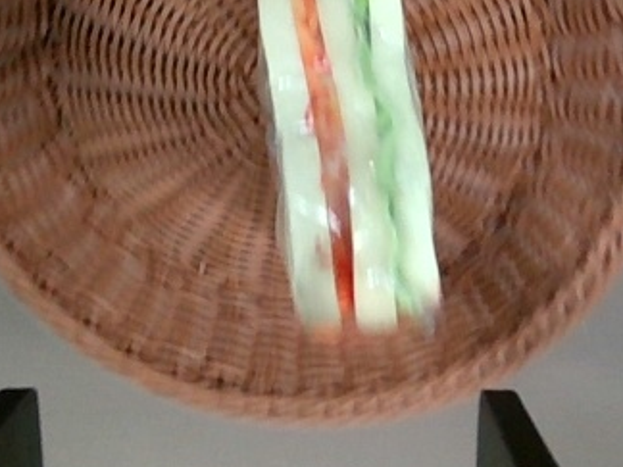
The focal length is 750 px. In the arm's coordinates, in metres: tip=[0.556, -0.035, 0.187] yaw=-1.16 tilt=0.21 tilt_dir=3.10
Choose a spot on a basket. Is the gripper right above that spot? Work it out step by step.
Basket: at (85, 75)
Spot straight below the gripper: (304, 236)
Offset right in the picture: about -0.108 m
Offset up in the picture: about 0.027 m
Picture right, in the arm's axes = (cos(yaw), sin(yaw)) = (cos(-1.16), sin(-1.16)) = (0.399, -0.917)
Picture up, in the arm's axes = (-sin(yaw), cos(yaw)) = (0.917, 0.399)
Move = offset right * picture right + offset up * picture up = -0.108 * (0.399, -0.917) + 0.027 * (0.917, 0.399) = (-0.018, 0.110) m
Target = tip + move = (0.556, -0.035) + (-0.018, 0.110) = (0.538, 0.075) m
Length of the move = sqrt((-0.018)^2 + 0.110^2) = 0.111 m
Lined up (within 0.02 m)? 0.111 >= 0.02, so no
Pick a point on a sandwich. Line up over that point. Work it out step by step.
Sandwich: at (343, 133)
Spot straight below the gripper: (304, 236)
Offset right in the picture: about 0.011 m
Offset up in the picture: about 0.029 m
Picture right, in the arm's axes = (cos(yaw), sin(yaw)) = (cos(-1.16), sin(-1.16)) = (0.399, -0.917)
Picture up, in the arm's axes = (-sin(yaw), cos(yaw)) = (0.917, 0.399)
Move = offset right * picture right + offset up * picture up = 0.011 * (0.399, -0.917) + 0.029 * (0.917, 0.399) = (0.031, 0.001) m
Target = tip + move = (0.556, -0.035) + (0.031, 0.001) = (0.587, -0.034) m
Length of the move = sqrt(0.031^2 + 0.001^2) = 0.031 m
Lined up already (within 0.02 m)? 0.031 >= 0.02, so no
